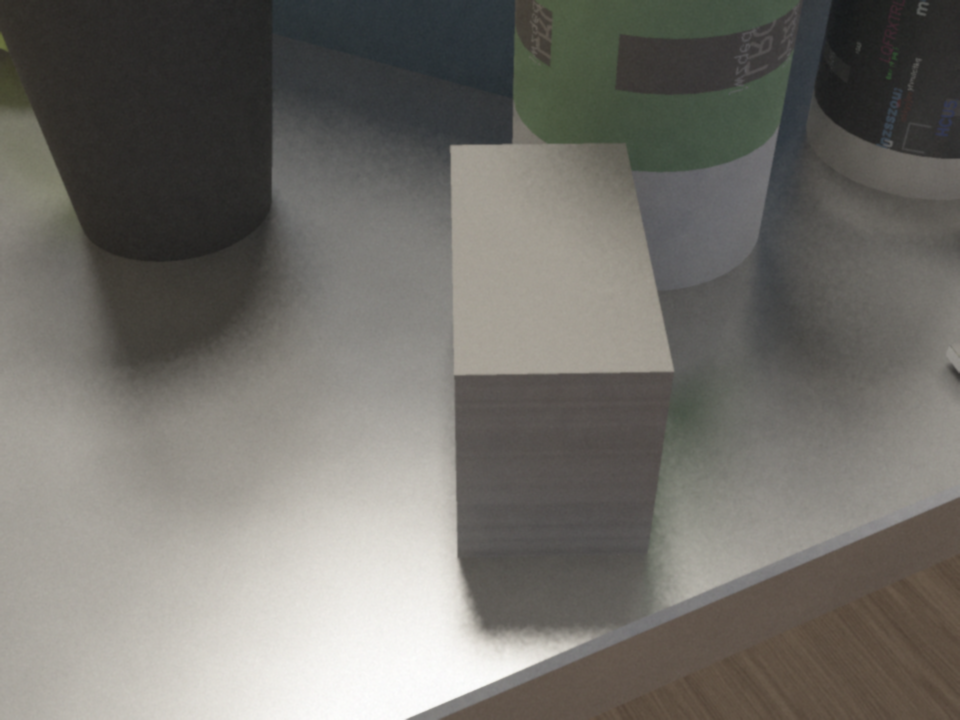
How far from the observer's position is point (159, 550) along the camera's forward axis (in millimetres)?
280

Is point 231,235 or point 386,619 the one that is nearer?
point 386,619

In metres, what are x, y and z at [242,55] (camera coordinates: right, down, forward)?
(-0.063, -0.081, 0.328)

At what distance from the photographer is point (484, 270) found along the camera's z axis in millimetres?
266

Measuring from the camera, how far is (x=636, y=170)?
324 mm

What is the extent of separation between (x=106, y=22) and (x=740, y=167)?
16.7cm

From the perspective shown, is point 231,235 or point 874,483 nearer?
point 874,483

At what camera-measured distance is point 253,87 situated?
33.9cm

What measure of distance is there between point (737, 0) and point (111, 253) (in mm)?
191

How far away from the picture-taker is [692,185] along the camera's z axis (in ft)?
1.076

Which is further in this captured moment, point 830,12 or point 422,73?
point 422,73

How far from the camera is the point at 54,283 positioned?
0.353 metres

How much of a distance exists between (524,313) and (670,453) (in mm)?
69

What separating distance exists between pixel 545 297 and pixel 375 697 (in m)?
0.090

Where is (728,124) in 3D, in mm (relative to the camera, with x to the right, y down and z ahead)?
(64, -61, 319)

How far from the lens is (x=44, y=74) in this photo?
12.50 inches

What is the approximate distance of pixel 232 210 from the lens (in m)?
0.358
